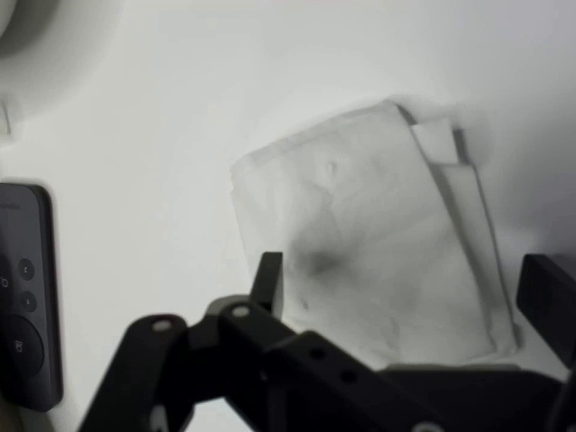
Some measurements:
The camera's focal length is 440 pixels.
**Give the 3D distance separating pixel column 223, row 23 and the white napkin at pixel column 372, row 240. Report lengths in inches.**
Straight-line distance, pixel column 223, row 23 to the white napkin at pixel column 372, row 240: 4.8 inches.

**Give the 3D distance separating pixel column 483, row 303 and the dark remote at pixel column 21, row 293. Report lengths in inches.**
Straight-line distance, pixel column 483, row 303 to the dark remote at pixel column 21, row 293: 10.3 inches.

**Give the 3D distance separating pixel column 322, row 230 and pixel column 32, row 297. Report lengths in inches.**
Straight-line distance, pixel column 322, row 230 to pixel column 32, row 297: 7.8 inches.

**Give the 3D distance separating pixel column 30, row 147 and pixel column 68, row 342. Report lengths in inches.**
Straight-line distance, pixel column 30, row 147 to pixel column 68, row 342: 4.7 inches.

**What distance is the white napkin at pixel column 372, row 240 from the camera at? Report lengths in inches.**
From the look of it, the white napkin at pixel column 372, row 240 is 6.6 inches from the camera.

